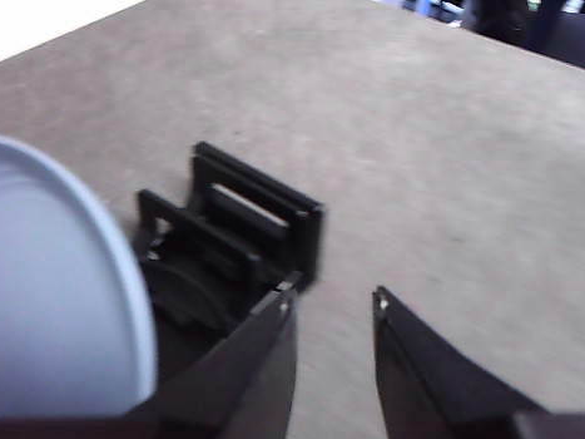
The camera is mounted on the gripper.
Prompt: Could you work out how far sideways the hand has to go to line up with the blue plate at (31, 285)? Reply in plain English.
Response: It comes to 153 mm left.

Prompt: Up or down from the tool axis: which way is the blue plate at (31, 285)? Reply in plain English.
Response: You'd move down.

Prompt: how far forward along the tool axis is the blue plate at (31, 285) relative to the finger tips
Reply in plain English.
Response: Roughly 139 mm ahead of the tips.

